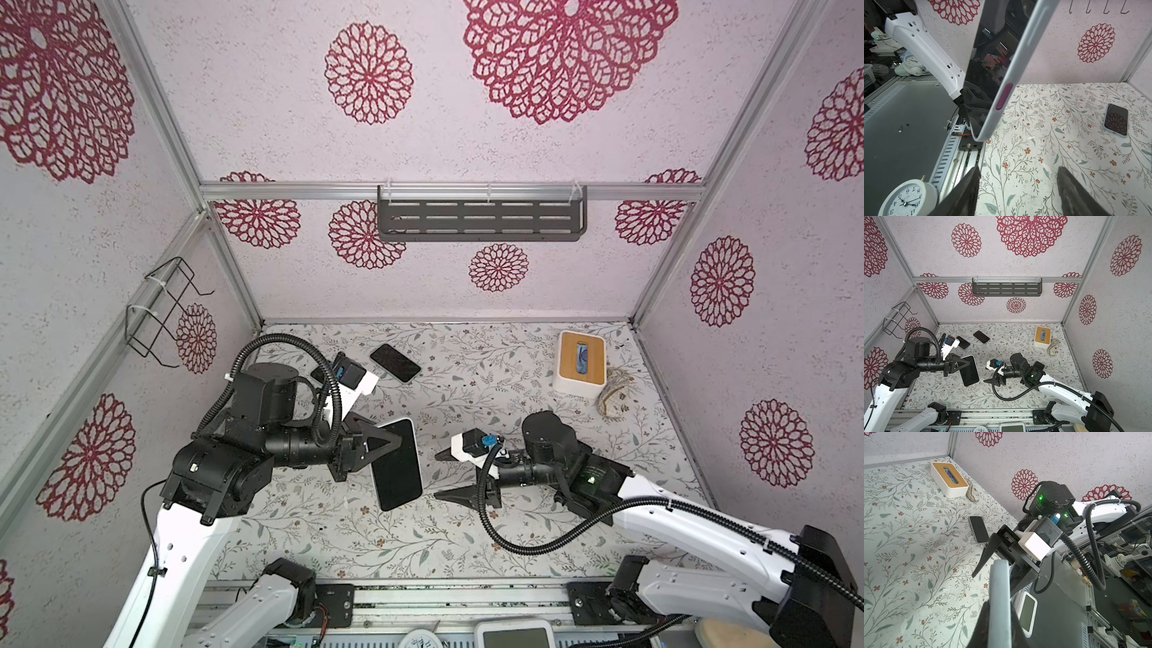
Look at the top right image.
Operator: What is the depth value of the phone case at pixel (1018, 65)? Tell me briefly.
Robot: I'd say 65mm.
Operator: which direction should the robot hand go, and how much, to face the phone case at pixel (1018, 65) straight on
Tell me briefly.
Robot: Jog 1mm to the right and 76mm up.
